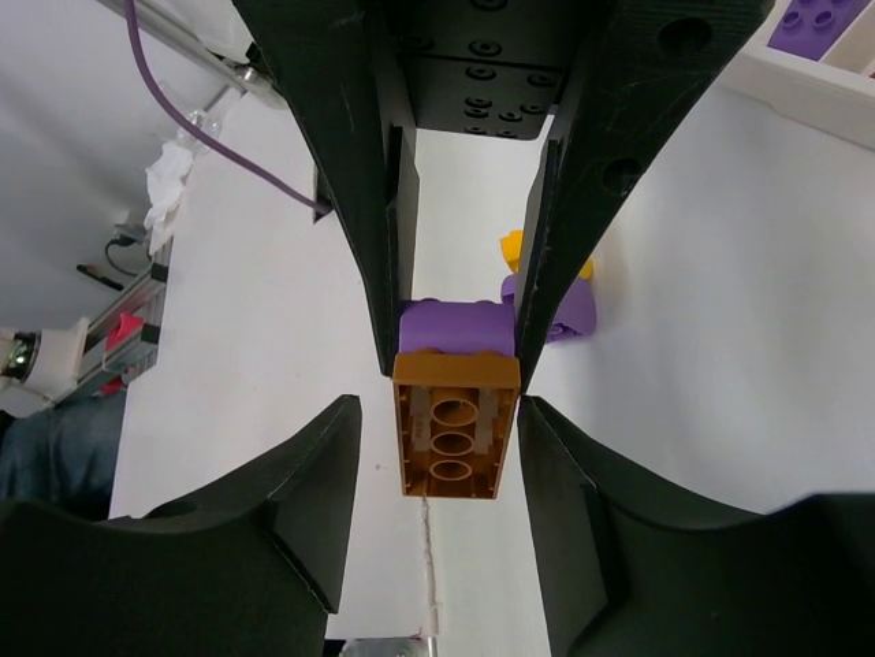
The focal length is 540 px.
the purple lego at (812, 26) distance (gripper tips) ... 11.8 inches
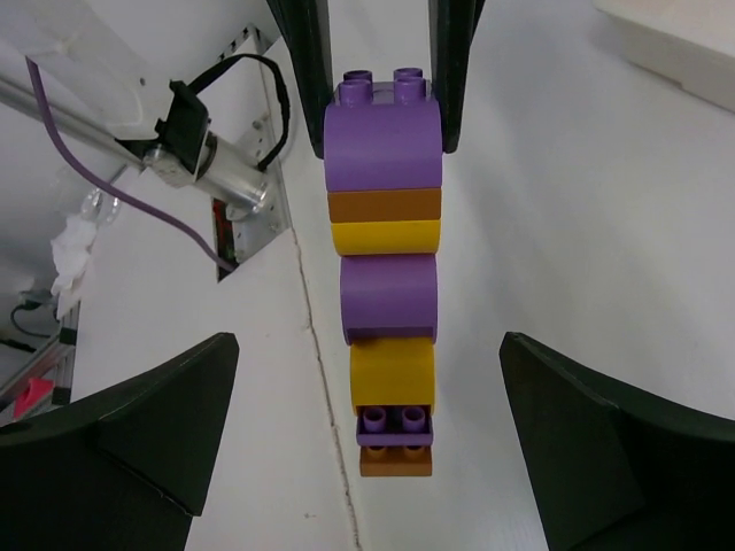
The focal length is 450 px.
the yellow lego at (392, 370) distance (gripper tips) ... 0.7 inches
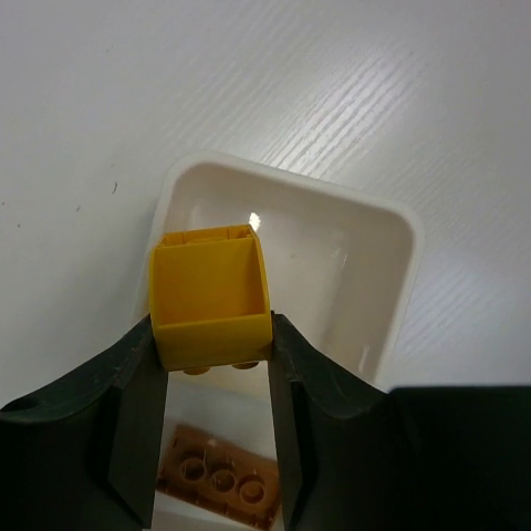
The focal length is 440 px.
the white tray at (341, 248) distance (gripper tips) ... 3.6 inches
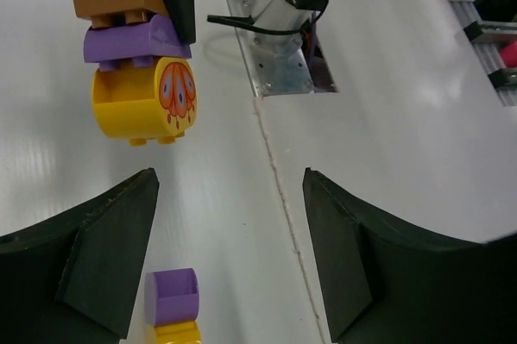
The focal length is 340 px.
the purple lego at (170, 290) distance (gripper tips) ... 5.8 inches
